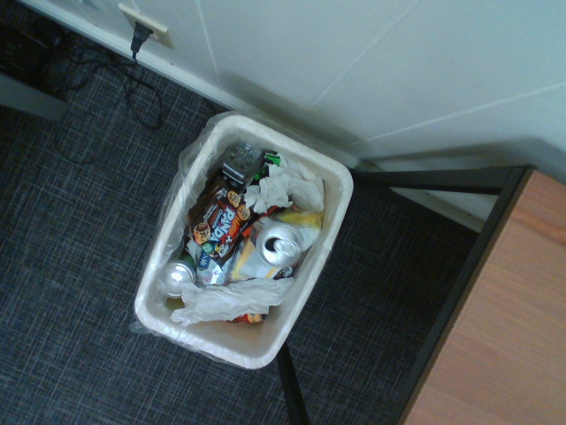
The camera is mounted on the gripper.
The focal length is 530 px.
Depth to the surface at x=238, y=386, please. [centimeters] Roughly is fine.
111
The cream bin seen at x=340, y=190: more than 200 cm from the lens or not?
no
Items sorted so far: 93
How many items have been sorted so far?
93 items
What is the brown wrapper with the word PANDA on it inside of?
The brown PANDA wrapper is in the trash bin.
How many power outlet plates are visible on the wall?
One
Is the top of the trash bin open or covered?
Open, with no lid
What's the distance to the can seen at x=282, y=246 from the camera position? [centimeters] Roughly is fine.
83
